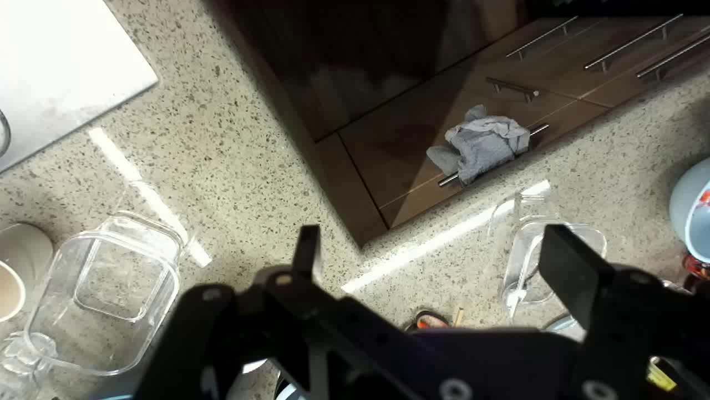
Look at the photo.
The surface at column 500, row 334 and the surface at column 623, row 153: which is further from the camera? I'd go with the surface at column 623, row 153.
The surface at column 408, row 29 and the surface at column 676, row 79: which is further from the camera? I'd go with the surface at column 408, row 29.
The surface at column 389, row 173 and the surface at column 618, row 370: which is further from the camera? I'd go with the surface at column 389, row 173.
